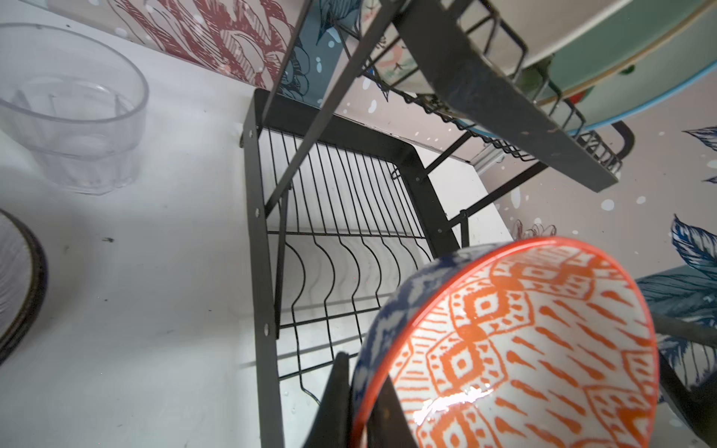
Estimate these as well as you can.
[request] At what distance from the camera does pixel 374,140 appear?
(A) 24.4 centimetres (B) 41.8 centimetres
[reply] (B) 41.8 centimetres
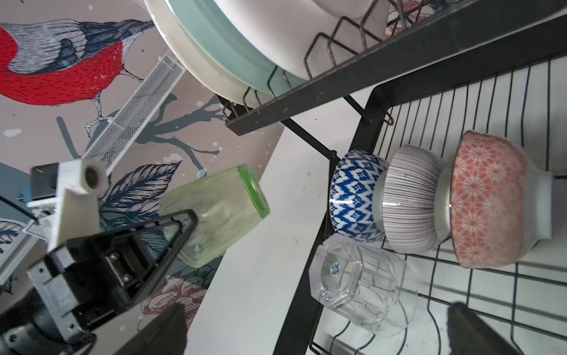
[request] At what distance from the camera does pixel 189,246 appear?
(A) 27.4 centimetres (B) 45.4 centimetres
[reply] (A) 27.4 centimetres
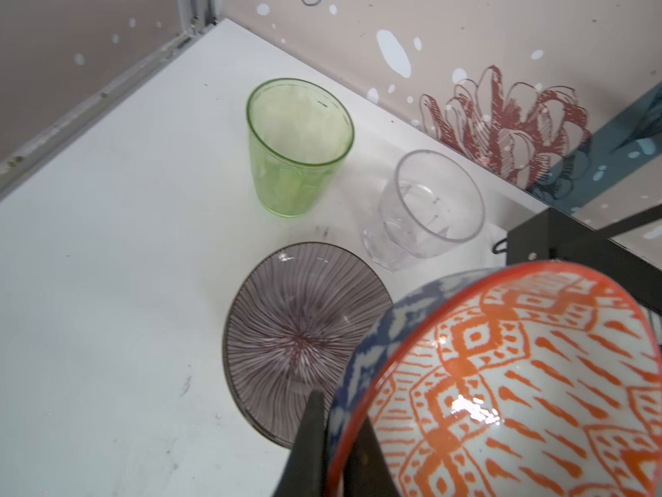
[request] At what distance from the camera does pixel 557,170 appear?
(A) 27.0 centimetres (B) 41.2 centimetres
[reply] (B) 41.2 centimetres
